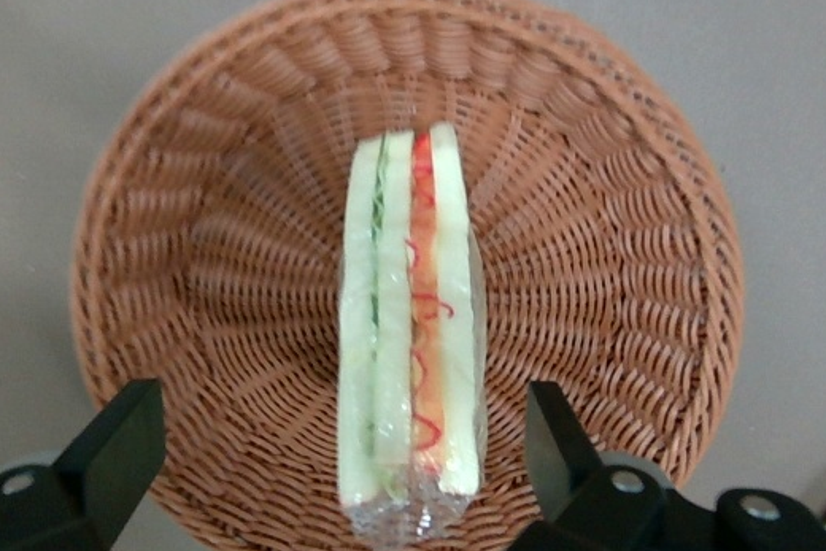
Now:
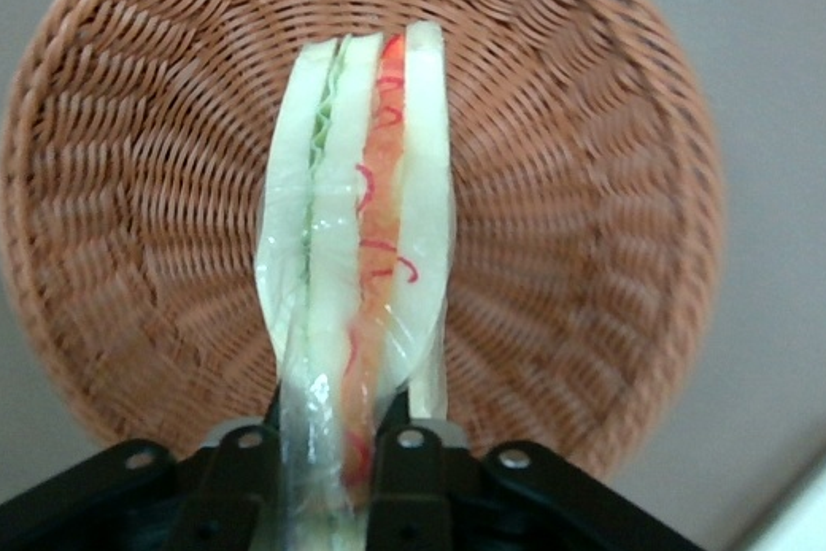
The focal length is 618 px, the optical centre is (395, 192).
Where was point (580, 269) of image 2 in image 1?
[607, 328]
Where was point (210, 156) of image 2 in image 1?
[263, 239]
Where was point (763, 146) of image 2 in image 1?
[767, 210]
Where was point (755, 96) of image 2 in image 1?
[758, 165]
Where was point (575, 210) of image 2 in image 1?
[602, 275]
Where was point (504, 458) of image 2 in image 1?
on the gripper
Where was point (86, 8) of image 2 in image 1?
[158, 120]
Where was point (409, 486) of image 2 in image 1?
on the gripper
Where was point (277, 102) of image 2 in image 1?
[326, 189]
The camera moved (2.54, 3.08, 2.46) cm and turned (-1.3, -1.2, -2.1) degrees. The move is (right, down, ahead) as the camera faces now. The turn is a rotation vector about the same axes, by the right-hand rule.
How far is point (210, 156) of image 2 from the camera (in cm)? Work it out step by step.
Same point in image 1: (263, 239)
Lens distortion: small
Corrected for the turn = (263, 239) rotated by (1.3, 1.2, 2.1) degrees = (275, 220)
Shift in x = 275 - 210 = 65 px
Pixels from centre = 275 - 395 = -120 px
Depth = (focal length × move right - pixels from centre × move ahead) / shift = (618 × 2.54 - (-120) × 2.46) / 65 = (1569.72 - (-295.2)) / 65 = 1864.92 / 65 = 28.7 cm
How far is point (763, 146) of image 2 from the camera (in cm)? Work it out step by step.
Same point in image 1: (767, 210)
Lens distortion: small
Corrected for the turn = (767, 210) rotated by (1.3, 1.2, 2.1) degrees = (784, 210)
Shift in y = 210 - 146 = 64 px
Pixels from centre = 210 - 192 = 18 px
Depth = (focal length × move down - pixels from centre × move ahead) / shift = (618 × 3.08 - 18 × 2.46) / 64 = (1903.44 - 44.28) / 64 = 1859.16 / 64 = 29.0 cm
